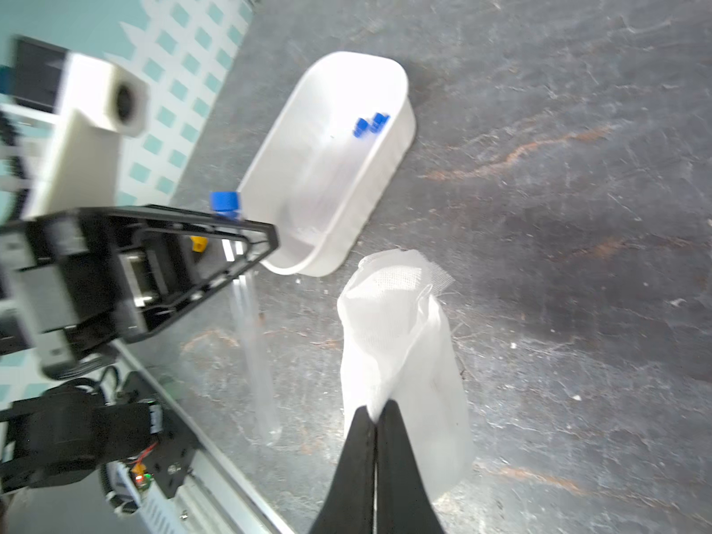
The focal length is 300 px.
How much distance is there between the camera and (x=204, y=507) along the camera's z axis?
37.2 cm

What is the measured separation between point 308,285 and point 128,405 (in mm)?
287

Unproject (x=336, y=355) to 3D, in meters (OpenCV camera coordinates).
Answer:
(-0.021, 0.090, 0.335)

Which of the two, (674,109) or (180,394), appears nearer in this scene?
(674,109)

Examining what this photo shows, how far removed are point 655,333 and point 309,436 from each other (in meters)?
0.319

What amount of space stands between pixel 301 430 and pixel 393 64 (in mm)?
379

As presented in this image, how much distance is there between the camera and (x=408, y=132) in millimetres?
329

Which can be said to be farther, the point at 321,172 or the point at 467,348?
the point at 321,172

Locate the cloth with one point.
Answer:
[396,323]

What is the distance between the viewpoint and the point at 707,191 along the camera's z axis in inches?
8.22

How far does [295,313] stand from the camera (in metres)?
0.377

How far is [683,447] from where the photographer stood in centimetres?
18.7

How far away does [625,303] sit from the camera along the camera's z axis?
0.718ft

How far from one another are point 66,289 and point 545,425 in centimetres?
30.8

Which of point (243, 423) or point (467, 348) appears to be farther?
point (243, 423)

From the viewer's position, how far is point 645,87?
24.4cm

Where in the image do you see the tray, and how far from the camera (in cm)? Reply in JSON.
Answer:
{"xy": [382, 185], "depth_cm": 33.8}

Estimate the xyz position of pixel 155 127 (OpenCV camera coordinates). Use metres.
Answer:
(-0.407, -0.265, 0.626)

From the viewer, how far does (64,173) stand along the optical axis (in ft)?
0.518
